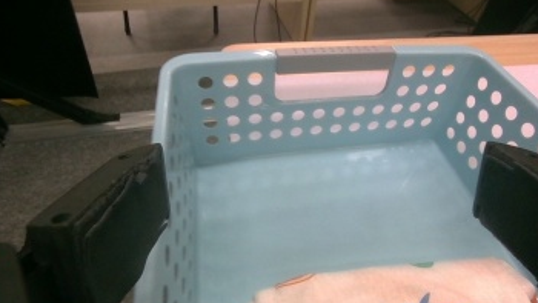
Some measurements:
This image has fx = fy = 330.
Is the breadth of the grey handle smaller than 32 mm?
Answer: yes
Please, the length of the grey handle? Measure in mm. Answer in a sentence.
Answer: It's 78 mm long.
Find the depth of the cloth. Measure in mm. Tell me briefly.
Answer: Around 173 mm.
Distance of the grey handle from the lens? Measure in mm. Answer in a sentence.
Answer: I'd estimate 212 mm.
